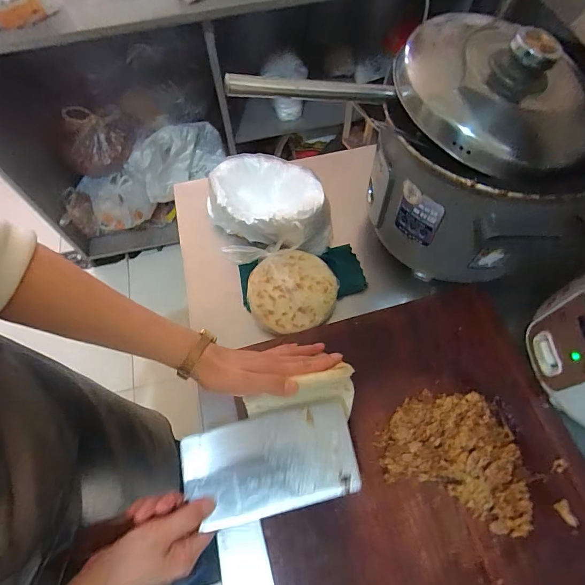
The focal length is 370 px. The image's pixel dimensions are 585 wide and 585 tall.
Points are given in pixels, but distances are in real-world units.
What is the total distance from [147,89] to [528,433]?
1381 mm

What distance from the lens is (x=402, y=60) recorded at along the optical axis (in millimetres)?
410

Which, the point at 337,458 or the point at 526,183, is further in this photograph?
the point at 337,458

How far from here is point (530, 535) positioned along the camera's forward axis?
393 millimetres

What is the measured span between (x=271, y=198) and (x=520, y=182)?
342mm

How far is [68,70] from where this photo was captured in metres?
1.283

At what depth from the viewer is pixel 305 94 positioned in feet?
1.201

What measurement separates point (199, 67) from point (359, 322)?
98.2 cm

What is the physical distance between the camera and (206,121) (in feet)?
3.946

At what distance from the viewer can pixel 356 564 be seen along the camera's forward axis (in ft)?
1.277

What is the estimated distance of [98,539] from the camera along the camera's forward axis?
36.8 centimetres

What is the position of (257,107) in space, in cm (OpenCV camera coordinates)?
(-10.6, -56.0, 111.2)

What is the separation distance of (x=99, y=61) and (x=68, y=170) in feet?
1.257

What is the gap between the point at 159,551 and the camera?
345 mm

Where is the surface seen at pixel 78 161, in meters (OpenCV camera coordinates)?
(-0.749, -0.457, 1.287)

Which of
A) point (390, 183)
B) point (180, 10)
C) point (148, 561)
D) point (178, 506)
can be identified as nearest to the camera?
point (148, 561)

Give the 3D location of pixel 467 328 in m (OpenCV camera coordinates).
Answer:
(0.241, 0.049, 0.507)

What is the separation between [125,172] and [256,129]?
51.9cm

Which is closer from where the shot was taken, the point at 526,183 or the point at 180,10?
the point at 526,183

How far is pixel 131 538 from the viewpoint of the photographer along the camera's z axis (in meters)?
0.348

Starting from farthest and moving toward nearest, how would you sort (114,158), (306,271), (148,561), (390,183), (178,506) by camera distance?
(114,158) > (306,271) > (390,183) > (178,506) > (148,561)

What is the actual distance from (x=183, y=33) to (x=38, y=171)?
0.718 meters

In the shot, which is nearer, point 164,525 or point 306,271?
point 164,525
